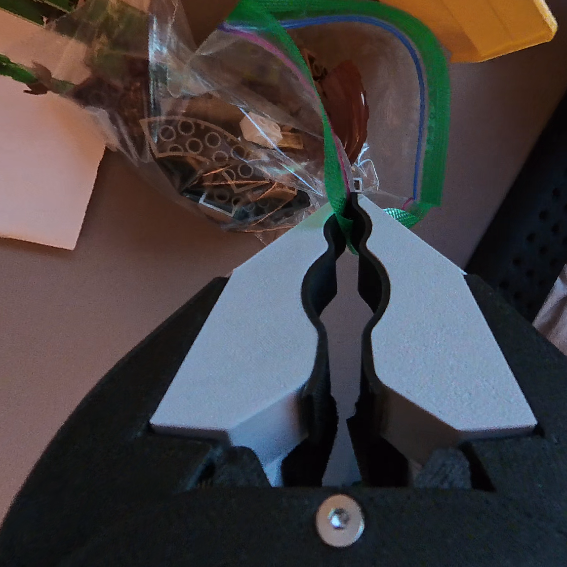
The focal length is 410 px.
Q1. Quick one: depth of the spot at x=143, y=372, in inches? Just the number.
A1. 3.2

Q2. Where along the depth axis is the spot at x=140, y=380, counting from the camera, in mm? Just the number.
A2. 80

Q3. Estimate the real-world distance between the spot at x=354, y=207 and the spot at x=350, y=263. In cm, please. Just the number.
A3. 14.5

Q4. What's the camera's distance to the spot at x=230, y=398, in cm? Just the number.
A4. 7.4

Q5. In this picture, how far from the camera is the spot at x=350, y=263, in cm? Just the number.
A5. 26.3

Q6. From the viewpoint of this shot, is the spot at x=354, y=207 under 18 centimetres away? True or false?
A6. true

